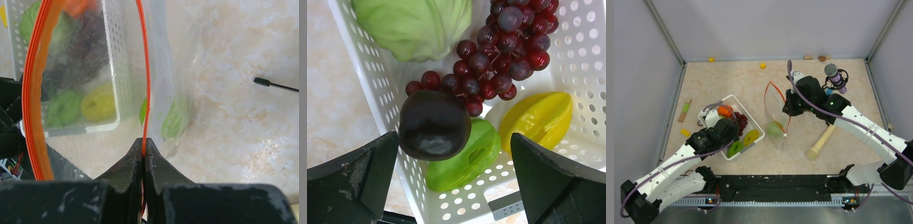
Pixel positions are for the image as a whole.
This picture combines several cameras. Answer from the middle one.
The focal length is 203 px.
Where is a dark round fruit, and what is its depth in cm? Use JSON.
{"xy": [433, 125], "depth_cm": 15.1}
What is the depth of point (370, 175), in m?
0.102
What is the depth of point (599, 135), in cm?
21.0
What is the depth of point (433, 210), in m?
0.202
